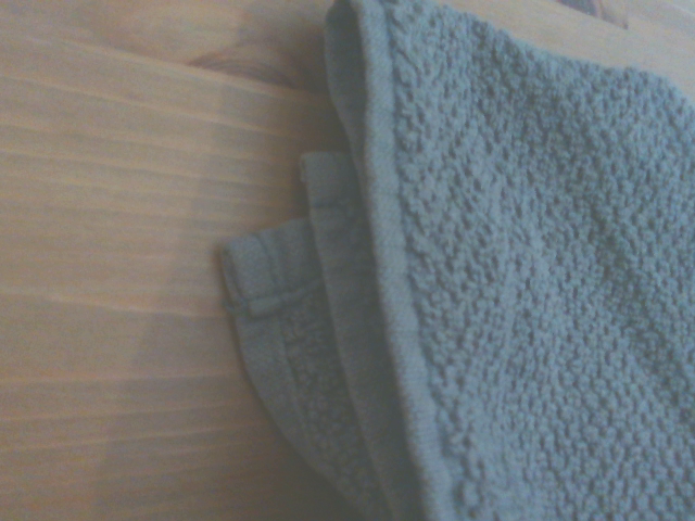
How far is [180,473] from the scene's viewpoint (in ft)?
0.395

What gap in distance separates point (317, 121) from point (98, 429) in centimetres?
7.9

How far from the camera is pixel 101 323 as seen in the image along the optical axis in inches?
4.62

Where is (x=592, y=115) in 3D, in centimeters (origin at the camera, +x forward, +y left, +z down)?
(17.0, -6.4, -3.9)

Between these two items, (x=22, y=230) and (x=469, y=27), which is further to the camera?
(x=469, y=27)

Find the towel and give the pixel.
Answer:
(521, 272)

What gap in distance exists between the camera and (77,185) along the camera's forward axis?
119mm

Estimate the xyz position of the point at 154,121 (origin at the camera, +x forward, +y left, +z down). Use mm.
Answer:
(128, 37, -29)

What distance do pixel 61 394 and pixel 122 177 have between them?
40mm

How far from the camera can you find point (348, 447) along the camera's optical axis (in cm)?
12.2

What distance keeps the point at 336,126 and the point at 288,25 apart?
0.025 meters

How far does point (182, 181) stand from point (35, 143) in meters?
0.027

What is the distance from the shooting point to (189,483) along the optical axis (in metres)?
0.121

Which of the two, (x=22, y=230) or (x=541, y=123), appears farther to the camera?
(x=541, y=123)

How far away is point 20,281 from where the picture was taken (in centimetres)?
11.1

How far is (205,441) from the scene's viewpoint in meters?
0.124

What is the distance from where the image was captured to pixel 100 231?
119 millimetres
